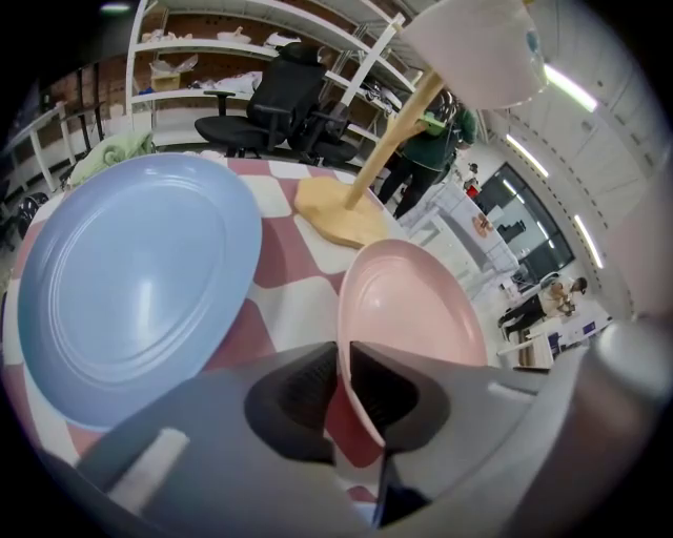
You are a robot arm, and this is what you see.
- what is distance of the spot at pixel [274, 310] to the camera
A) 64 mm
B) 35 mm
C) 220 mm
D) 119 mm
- D) 119 mm
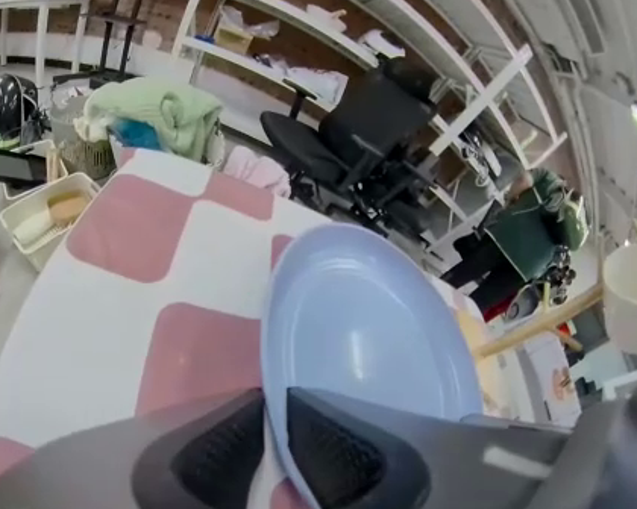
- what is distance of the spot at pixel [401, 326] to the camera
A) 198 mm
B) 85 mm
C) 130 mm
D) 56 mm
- A) 198 mm
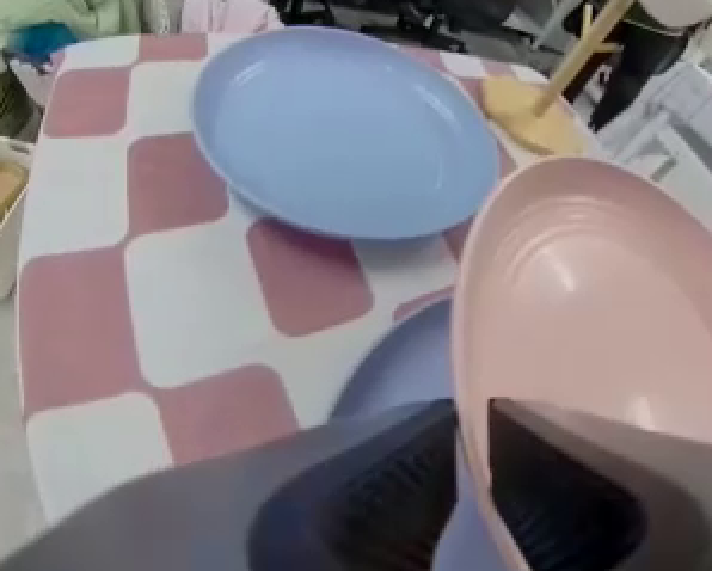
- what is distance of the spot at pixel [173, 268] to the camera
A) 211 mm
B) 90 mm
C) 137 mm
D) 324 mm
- A) 211 mm
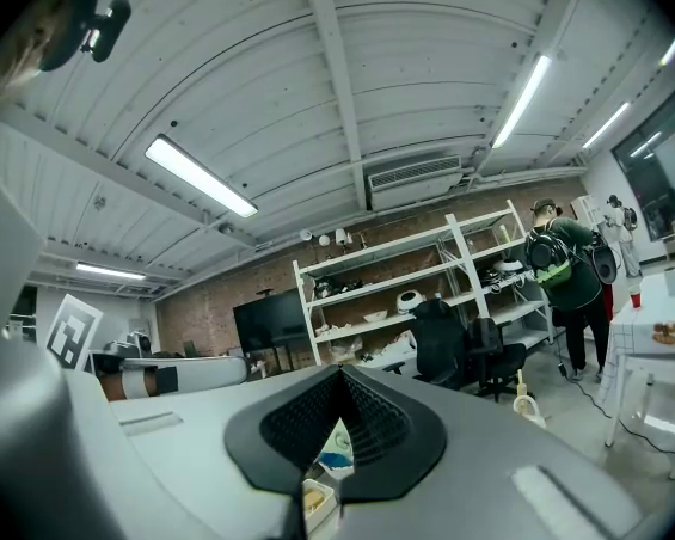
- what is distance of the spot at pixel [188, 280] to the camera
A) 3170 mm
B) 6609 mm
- A) 3170 mm
